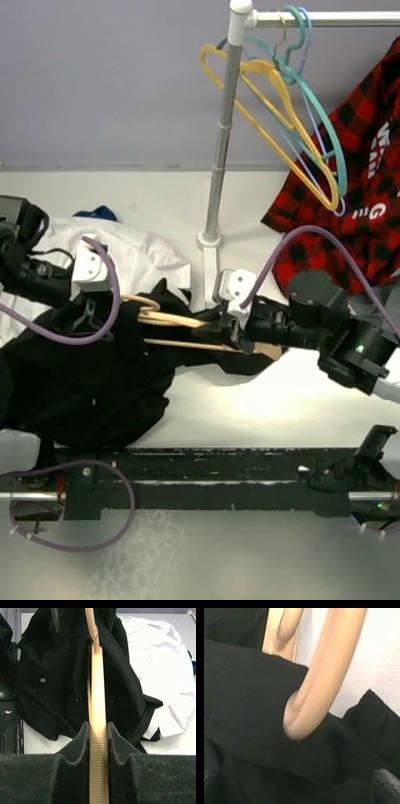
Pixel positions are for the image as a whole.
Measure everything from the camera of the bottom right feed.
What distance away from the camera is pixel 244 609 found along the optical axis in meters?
0.421

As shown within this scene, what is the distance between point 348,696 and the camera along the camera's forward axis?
1.352 ft

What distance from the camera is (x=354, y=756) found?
1.097 feet

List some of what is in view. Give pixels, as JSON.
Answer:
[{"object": "shirt", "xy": [223, 691]}]

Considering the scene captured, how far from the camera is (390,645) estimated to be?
1.385ft

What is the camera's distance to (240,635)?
413 mm

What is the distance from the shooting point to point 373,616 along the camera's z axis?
42.8cm
